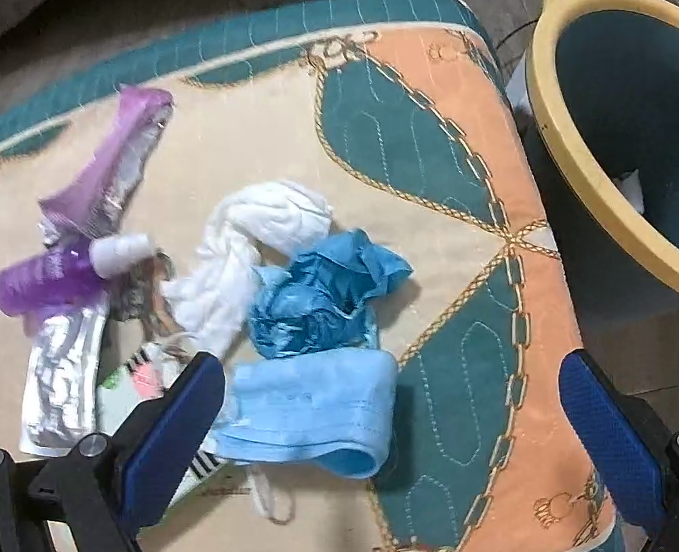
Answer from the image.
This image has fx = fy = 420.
### Out of the point at (675, 74) and the point at (529, 213), which one is the farther away?
the point at (675, 74)

### Compare the depth of the point at (302, 424) and the point at (306, 184). Which is farther?
the point at (306, 184)

### Along the viewing direction, how far away is the point at (455, 543)? (in mm) A rough figure will do. Don't use digits.
one hundred fifty-three millimetres

### What's the distance to the point at (306, 32) from the camera position? (in mm) A rough figure will do. Don't use digits.
two hundred forty-five millimetres

### Along the viewing direction, how far away is the point at (216, 136)? (in mm) A rough figure will do. Don't use digits.
two hundred forty-one millimetres

### Please estimate how far the point at (675, 74) lies from the point at (302, 424). (in mm) A rough figure will do. Don't use digits.
three hundred ninety-three millimetres

### How far off is the point at (455, 543) from the point at (306, 32)? (in mm) A rough figure will do. Don't use digits.
three hundred five millimetres

